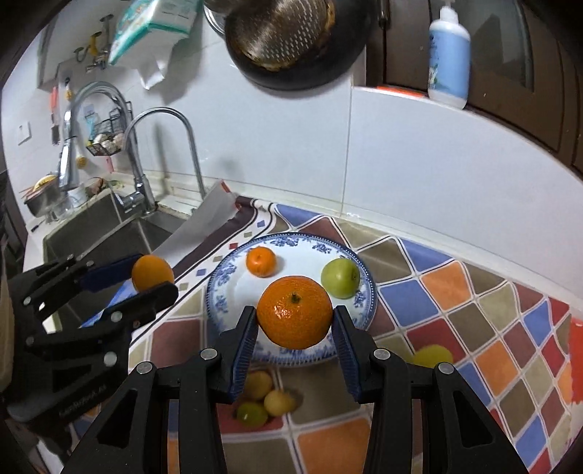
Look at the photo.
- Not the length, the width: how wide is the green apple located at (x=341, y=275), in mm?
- around 48mm
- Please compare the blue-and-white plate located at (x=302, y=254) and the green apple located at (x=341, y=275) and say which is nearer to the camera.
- the green apple
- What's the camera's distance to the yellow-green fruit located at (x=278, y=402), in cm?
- around 16.5cm
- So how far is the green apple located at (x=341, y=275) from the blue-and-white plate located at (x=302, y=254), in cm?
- around 9.8cm
